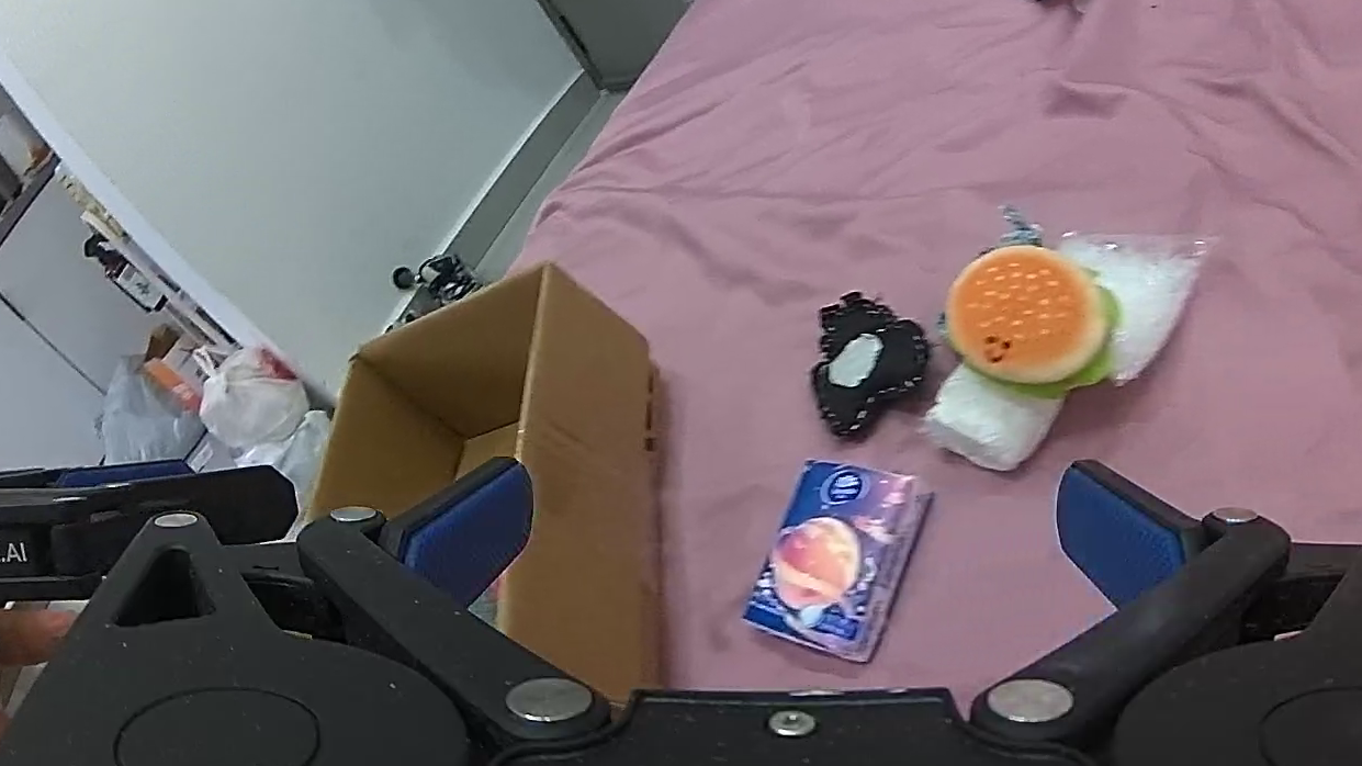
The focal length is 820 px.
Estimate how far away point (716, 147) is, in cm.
55.2
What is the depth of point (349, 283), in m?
1.354
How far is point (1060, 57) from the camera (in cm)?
45.3
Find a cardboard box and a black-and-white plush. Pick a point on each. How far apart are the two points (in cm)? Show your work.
Cardboard box: pixel (473, 393), depth ~ 43.4 cm
Black-and-white plush: pixel (876, 353), depth ~ 34.7 cm
Difference across the image ~ 21.8 cm
Depth difference = 43.4 - 34.7 = 8.7 cm
Distance = sqrt(difference across the image**2 + depth difference**2) = sqrt(21.8**2 + 8.7**2) = 23.5 cm
